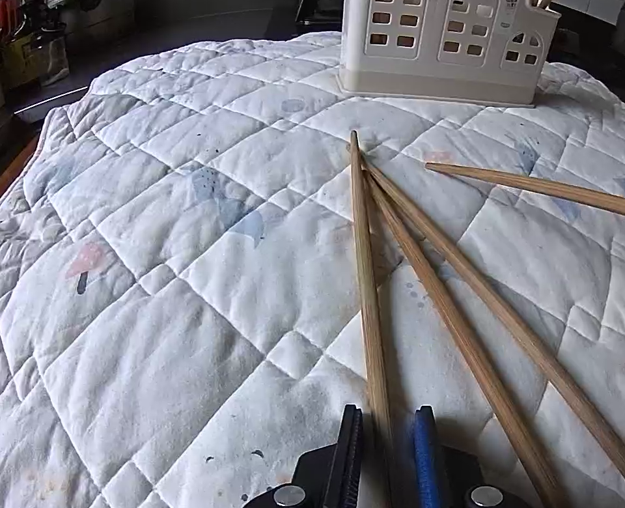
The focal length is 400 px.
Depth estimate for the spot at (136,269), please. Use a full sentence.
Answer: The scene depth at the spot at (136,269) is 18 centimeters.
Are the camera and the spot at (522,263) more than 31 centimeters apart? Yes or no?
Answer: no
So is the spot at (535,109) further from the camera than 67 centimeters, would you say? Yes or no?
Answer: no
Is the spot at (129,154) less than 12 centimeters out from the lens? Yes or no?
Answer: no
Quick one: depth of the spot at (163,155)? Use a full sentence.
Answer: The spot at (163,155) is at a depth of 26 centimeters.
Depth reading at the spot at (474,342)? Use a full sentence.
Answer: The distance between the lens and the spot at (474,342) is 14 centimeters.
What depth would a depth sensor at the camera report for the spot at (586,453)? Use a full sentence.
Answer: In this image, the depth of the spot at (586,453) is roughly 10 centimeters.
